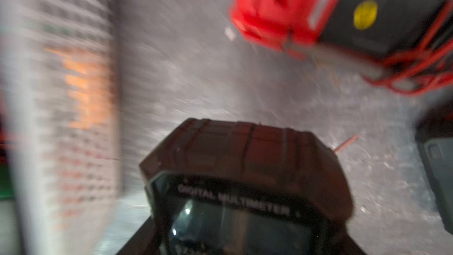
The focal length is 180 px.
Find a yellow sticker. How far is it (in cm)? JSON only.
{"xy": [366, 10], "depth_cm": 10.9}
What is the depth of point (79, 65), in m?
0.132
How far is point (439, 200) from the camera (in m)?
0.176
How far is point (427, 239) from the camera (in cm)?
20.2
